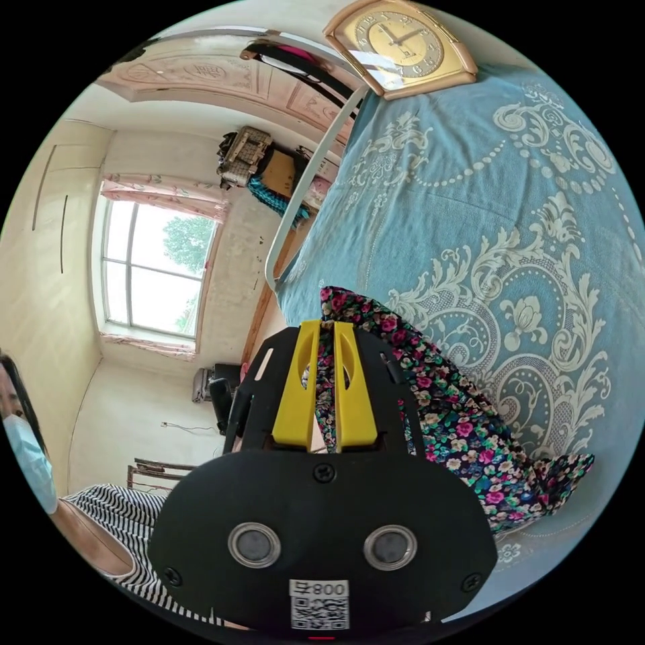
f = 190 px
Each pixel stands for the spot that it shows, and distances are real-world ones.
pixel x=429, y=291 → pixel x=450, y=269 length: 5 centimetres.
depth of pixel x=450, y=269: 24 centimetres.
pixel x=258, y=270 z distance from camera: 309 centimetres.
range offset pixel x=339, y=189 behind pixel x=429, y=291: 29 centimetres.
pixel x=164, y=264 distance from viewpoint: 248 centimetres.
